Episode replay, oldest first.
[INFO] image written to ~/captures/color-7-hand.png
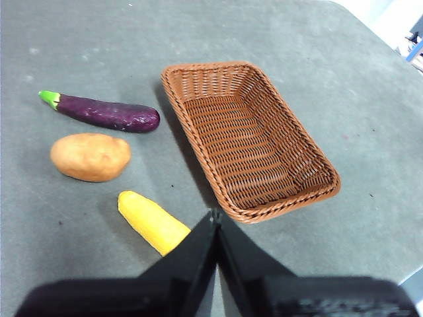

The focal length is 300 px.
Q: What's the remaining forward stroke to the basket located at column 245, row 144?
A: Roughly 37.1 centimetres ahead of the tips.
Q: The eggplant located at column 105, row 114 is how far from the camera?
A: That's 43.6 centimetres.
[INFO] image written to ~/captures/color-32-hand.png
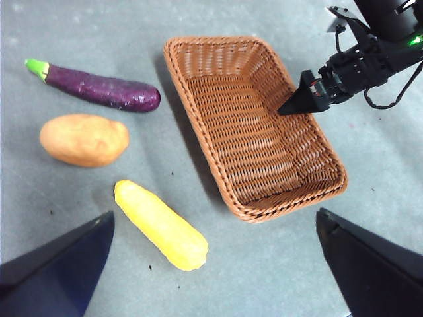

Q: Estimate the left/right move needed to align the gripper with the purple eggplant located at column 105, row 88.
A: Around 14.6 centimetres left.
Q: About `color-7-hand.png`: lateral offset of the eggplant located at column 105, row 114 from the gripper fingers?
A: 16.0 centimetres left.
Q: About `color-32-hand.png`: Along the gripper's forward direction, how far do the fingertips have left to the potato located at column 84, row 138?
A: Estimated 19.9 centimetres.
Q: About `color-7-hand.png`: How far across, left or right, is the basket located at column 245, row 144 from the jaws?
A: 4.9 centimetres right, more or less.
